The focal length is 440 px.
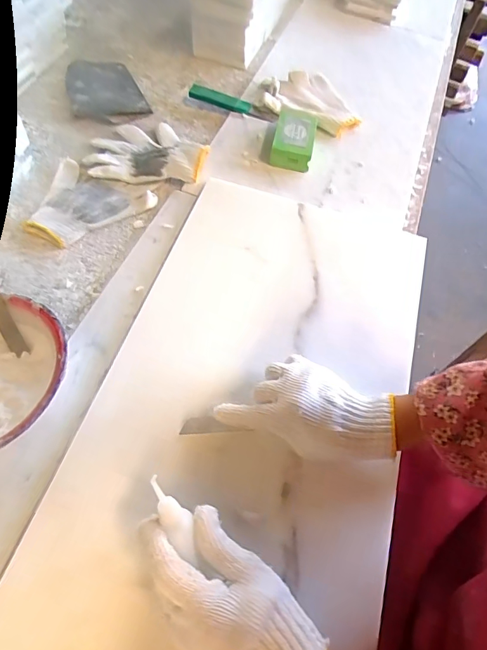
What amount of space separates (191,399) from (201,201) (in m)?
0.287

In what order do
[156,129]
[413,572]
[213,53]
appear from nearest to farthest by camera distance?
[413,572], [156,129], [213,53]

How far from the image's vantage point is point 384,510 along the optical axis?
1.338 feet

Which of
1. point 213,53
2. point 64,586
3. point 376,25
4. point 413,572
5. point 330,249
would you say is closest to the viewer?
point 64,586

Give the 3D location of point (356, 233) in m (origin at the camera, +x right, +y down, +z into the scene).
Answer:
(0.153, -0.123, 0.596)

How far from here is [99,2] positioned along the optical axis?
2.947 ft

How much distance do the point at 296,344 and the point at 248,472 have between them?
0.154 metres

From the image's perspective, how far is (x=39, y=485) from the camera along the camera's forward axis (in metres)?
0.408

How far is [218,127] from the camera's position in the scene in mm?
719

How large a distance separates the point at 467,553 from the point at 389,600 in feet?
0.305

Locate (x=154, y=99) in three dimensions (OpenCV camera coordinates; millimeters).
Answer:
(-150, -379, 742)

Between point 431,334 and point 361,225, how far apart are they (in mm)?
1079

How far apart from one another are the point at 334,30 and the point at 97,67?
48.7 centimetres

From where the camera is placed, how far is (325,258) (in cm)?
56.0

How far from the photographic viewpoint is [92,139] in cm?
67.0

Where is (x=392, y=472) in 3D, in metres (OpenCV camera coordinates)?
(0.139, 0.138, 0.411)

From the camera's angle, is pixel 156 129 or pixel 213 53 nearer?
pixel 156 129

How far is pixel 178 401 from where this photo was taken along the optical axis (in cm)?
44.4

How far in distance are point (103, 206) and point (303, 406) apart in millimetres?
391

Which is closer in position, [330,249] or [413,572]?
[413,572]

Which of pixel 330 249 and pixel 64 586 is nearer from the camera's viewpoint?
pixel 64 586

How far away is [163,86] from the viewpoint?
765mm

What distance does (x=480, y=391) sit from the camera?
34.1 cm
